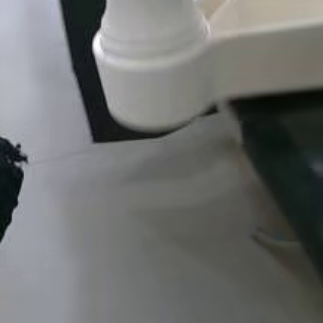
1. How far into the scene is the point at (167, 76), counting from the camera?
0.263 m
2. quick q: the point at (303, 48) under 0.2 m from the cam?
nope
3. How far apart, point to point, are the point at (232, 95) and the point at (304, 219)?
0.079 m
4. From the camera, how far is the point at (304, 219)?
0.227 m
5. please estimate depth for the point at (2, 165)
0.094 m
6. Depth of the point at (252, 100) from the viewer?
0.289 m
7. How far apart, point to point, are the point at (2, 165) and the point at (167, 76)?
0.175 m
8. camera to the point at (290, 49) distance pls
0.272 m
